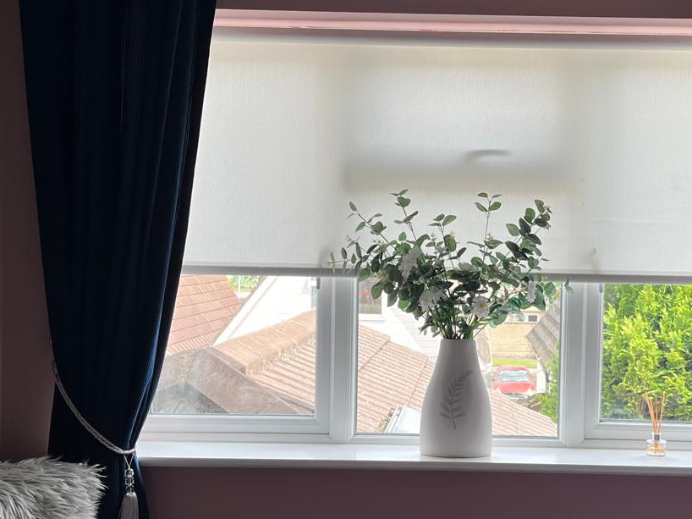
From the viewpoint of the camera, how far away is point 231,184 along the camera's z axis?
2.91 m

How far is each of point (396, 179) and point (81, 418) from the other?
3.82 ft

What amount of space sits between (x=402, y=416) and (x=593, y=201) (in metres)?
0.94

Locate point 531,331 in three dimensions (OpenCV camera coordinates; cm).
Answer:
(61, 24, 292)

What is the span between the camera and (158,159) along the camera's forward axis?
8.74 ft

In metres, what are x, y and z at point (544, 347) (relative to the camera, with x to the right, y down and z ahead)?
(0.65, 0.29, 2.91)

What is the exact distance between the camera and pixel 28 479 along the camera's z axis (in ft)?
8.18

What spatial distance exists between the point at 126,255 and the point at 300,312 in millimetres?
622

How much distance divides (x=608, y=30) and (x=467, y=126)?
52cm

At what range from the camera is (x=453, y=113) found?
9.27 ft

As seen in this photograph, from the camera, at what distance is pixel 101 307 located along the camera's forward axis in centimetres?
272

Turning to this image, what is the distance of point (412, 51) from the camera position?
2.84m

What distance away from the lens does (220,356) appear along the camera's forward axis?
3.05 metres

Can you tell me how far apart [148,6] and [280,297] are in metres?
0.97

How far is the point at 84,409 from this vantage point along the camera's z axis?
2.73m

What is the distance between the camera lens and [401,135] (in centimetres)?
285

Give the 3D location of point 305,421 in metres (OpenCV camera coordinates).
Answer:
(-0.13, 0.54, 3.02)

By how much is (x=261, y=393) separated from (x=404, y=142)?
0.95 m

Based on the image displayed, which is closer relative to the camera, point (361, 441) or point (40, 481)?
point (40, 481)
